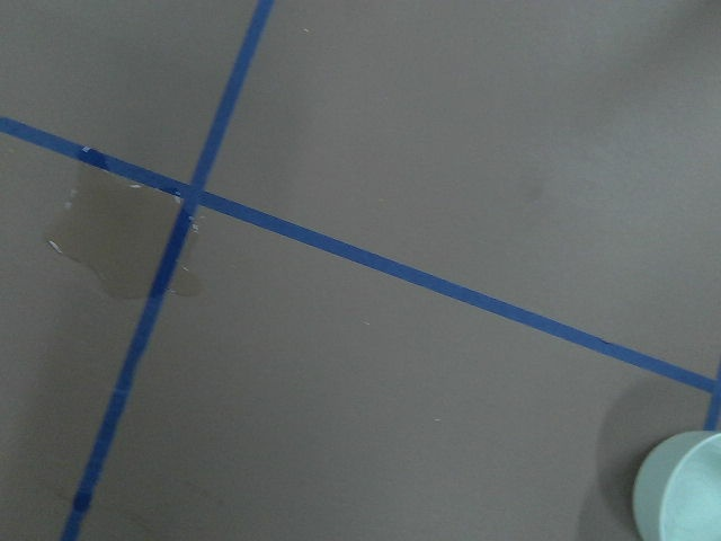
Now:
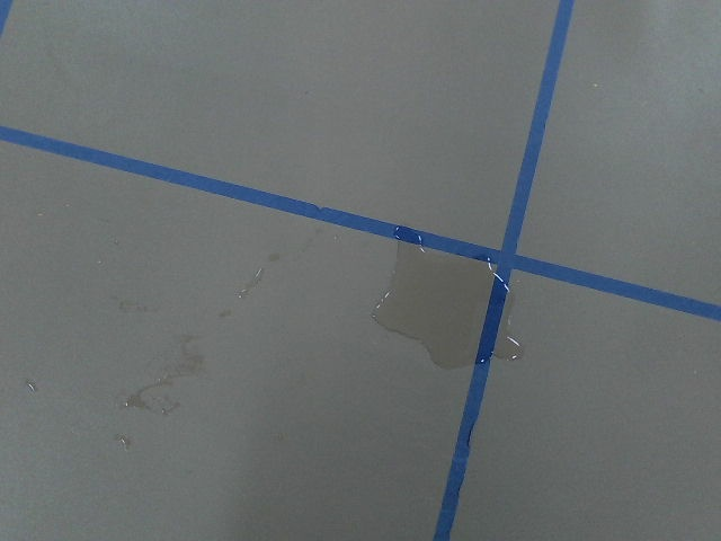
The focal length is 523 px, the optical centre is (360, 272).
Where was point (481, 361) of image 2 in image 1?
[155, 295]
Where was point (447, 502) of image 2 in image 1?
[103, 432]
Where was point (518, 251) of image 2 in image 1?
[208, 188]
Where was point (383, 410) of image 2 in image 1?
[44, 337]
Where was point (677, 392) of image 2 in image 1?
[346, 340]
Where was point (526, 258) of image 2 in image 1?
[215, 196]
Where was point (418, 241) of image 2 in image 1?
[102, 165]
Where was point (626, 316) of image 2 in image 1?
[308, 262]
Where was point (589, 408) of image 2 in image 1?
[259, 349]
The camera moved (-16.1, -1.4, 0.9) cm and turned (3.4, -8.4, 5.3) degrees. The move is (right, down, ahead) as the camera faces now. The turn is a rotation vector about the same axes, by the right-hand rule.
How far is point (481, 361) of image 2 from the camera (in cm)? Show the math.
Same point in image 1: (155, 295)
Lens distortion: small
Corrected for the turn = (155, 295) rotated by (-3.4, 8.4, -5.3) degrees = (243, 339)
Parallax in x = 243 - 481 = -238 px
Pixels from centre = 243 - 360 = -117 px
Depth = (focal length * move right - pixels from centre * move ahead) / parallax = (523 * (-16.1) - (-117) * 0.9) / (-238) = (-8420.3 - (-105.3)) / (-238) = -8315 / (-238) = 34.9 cm
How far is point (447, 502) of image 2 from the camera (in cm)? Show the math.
Same point in image 1: (103, 432)
Lens distortion: small
Corrected for the turn = (103, 432) rotated by (-3.4, 8.4, -5.3) degrees = (204, 475)
Parallax in x = 204 - 447 = -243 px
Pixels from centre = 204 - 360 = -156 px
Depth = (focal length * move right - pixels from centre * move ahead) / parallax = (523 * (-16.1) - (-156) * 0.9) / (-243) = (-8420.3 - (-140.4)) / (-243) = -8279.9 / (-243) = 34.1 cm
